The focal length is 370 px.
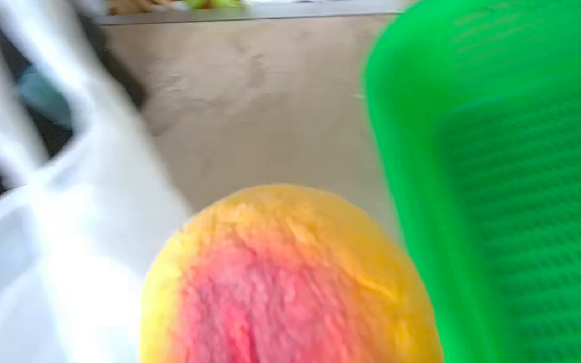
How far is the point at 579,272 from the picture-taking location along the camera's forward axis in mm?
262

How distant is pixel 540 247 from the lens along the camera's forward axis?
0.27m

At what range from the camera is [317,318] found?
0.215ft

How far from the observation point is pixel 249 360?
0.209 ft

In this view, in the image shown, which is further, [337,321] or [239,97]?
[239,97]

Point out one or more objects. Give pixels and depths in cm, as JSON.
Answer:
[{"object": "peach", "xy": [291, 330], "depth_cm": 6.5}]

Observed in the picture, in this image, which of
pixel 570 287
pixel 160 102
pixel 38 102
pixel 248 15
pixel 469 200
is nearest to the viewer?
pixel 570 287

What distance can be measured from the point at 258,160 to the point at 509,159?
21.2 centimetres

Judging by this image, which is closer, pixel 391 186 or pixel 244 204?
pixel 244 204

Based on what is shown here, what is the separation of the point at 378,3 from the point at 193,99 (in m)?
0.24

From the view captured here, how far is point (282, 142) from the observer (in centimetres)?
38.0

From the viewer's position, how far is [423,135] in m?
0.31

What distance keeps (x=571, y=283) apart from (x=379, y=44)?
0.608ft

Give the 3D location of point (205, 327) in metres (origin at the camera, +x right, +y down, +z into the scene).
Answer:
(-0.015, 0.023, 0.065)

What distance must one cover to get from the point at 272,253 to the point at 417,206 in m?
0.16

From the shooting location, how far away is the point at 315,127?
0.37m

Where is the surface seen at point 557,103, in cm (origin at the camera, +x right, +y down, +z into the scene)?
(20.0, -5.8, 30.4)

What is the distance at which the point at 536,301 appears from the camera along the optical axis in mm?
264
